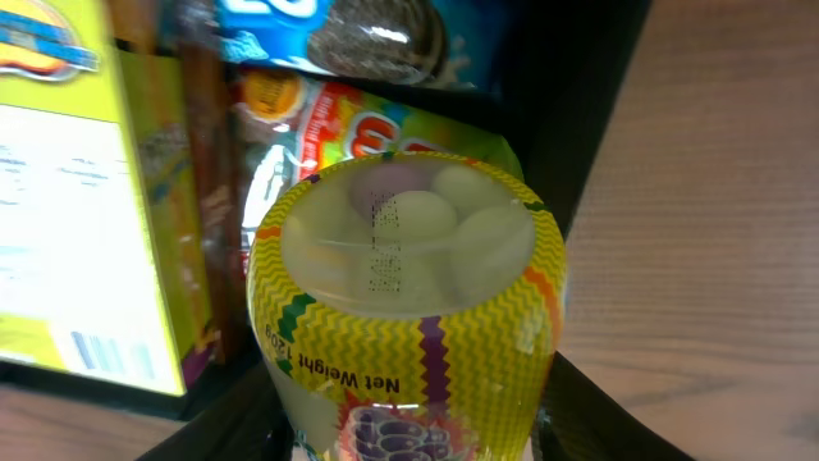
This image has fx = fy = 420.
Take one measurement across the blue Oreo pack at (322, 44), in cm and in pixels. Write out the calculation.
True span ≈ 8.8 cm
Edge pixels: (223, 44), (499, 44)
Span in the image = 499 - 223 = 276 px
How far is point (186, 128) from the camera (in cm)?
12.0
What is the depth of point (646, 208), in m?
0.180
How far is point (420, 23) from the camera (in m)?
0.118
